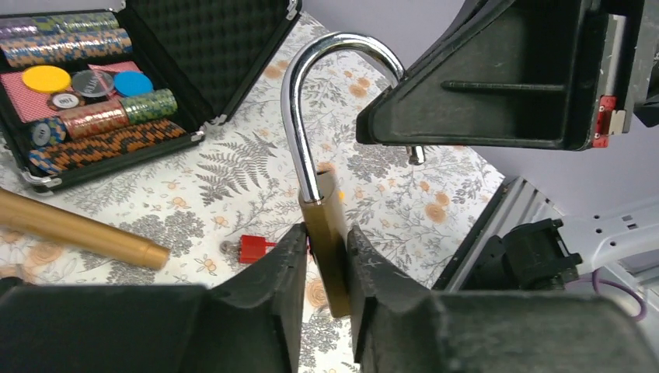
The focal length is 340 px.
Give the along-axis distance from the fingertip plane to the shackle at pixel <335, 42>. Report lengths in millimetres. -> 41
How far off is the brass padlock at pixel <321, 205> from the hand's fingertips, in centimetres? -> 2.5
